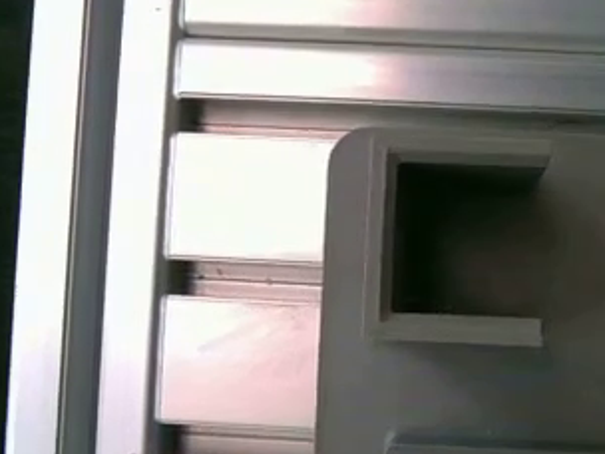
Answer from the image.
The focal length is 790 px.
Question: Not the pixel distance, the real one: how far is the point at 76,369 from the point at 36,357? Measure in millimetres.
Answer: 10 mm

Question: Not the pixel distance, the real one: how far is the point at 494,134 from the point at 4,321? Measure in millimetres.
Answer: 1049 mm

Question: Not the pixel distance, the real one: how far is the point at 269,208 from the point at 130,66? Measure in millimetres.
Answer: 50 mm

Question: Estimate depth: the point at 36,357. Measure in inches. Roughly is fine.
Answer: 8 in

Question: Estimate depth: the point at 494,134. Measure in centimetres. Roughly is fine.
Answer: 19 cm

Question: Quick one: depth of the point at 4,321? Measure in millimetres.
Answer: 1128 mm

